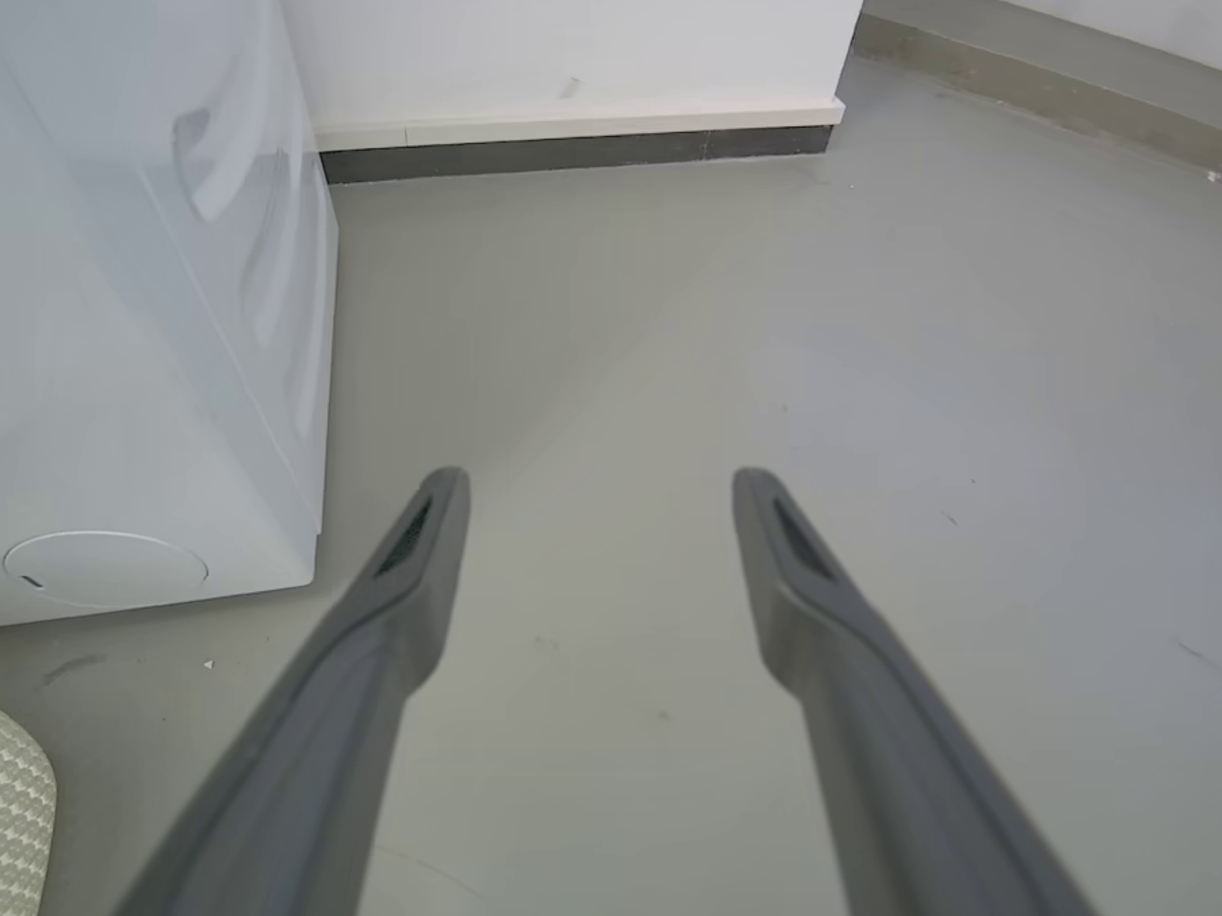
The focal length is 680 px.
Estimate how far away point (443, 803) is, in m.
0.446
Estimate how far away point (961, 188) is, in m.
0.911
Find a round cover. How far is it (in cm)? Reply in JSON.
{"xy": [105, 567], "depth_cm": 43.0}
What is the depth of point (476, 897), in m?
0.414
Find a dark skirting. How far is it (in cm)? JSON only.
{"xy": [567, 151], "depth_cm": 87.6}
